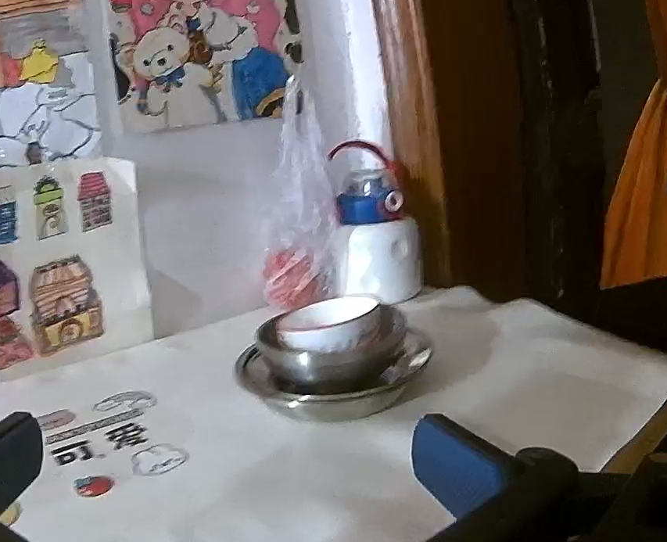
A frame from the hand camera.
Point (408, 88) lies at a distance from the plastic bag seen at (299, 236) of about 24.8 cm.
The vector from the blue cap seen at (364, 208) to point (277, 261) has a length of 13.0 cm.
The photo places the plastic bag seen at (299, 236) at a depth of 69.7 cm.
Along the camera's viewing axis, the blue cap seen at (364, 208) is 69.5 cm out.
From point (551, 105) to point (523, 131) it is 7.2 cm.
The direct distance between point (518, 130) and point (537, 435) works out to 55.7 cm.
